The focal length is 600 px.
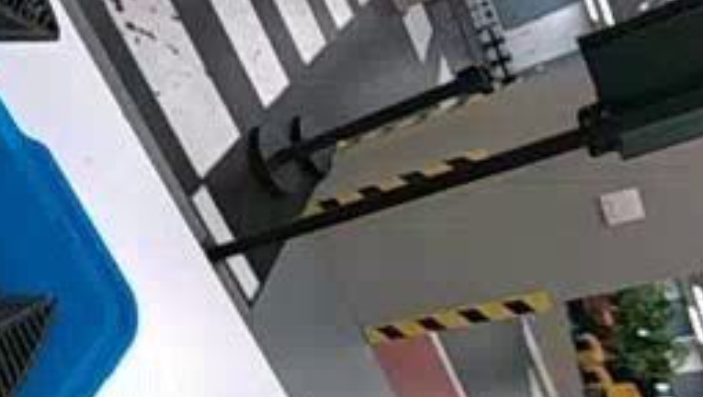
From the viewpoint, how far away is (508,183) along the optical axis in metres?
2.363

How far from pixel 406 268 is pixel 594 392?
7.554 metres

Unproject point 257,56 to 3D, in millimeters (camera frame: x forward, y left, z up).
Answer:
(2686, 434, 654)

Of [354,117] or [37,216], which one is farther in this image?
[354,117]

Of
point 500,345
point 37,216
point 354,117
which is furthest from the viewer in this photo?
point 500,345

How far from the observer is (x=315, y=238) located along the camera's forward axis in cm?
261.5

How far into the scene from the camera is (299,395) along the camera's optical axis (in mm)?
2134

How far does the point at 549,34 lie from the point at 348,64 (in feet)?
27.990

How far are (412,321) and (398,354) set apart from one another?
0.549m

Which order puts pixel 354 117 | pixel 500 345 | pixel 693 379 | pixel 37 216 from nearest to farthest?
pixel 37 216 → pixel 354 117 → pixel 500 345 → pixel 693 379

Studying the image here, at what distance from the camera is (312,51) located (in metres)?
3.437

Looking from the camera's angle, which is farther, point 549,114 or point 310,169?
point 310,169

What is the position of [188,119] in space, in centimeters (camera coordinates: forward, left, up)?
(198.6, 56.0, 27.0)

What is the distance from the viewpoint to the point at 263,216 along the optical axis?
2296 millimetres

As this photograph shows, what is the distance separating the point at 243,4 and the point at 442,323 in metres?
1.700

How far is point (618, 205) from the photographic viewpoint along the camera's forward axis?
2341mm

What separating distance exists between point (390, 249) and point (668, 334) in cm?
888.9

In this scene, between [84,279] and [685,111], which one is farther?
[685,111]

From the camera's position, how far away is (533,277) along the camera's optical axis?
8.300 feet

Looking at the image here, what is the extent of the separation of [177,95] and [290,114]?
0.916 m

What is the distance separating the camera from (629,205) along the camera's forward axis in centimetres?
233.4

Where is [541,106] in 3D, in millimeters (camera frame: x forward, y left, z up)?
(2584, -769, 385)

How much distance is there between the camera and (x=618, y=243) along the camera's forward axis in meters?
2.412
